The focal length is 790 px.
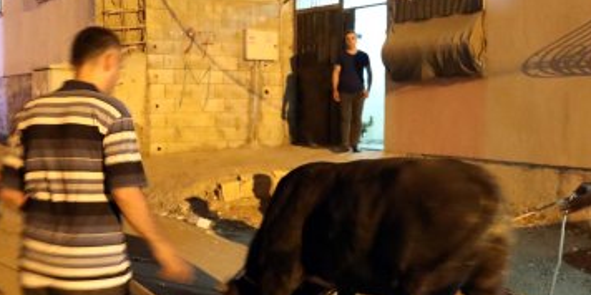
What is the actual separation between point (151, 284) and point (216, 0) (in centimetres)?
719

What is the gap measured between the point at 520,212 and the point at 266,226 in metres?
4.67

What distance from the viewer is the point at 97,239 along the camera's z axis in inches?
107

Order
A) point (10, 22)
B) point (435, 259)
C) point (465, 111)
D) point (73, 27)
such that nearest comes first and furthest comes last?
point (435, 259), point (465, 111), point (73, 27), point (10, 22)

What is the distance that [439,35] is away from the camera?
934cm

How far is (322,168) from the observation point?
4.22 meters

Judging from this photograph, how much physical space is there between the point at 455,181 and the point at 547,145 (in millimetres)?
4856

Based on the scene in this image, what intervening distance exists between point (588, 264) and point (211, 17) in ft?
24.8

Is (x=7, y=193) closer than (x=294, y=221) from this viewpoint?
Yes

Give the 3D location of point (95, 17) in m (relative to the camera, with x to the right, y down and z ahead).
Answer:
(-2.94, -1.93, 12.02)

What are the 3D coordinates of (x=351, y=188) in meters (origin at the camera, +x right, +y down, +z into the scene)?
(0.28, 0.21, 3.96)

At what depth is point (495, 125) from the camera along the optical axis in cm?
877

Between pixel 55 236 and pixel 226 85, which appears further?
pixel 226 85

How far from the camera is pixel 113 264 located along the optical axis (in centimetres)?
274

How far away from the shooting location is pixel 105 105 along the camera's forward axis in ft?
8.97

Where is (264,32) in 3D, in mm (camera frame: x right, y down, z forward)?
(-479, -1842, 12698)

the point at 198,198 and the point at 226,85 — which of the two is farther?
the point at 226,85

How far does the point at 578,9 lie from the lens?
776cm

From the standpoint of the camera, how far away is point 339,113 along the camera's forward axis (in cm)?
1192

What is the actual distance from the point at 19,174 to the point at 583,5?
6.37 metres

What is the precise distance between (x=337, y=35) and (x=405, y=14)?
2.01 metres

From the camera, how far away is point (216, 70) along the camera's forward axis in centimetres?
1246

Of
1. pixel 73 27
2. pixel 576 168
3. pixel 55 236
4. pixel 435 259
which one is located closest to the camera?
pixel 55 236
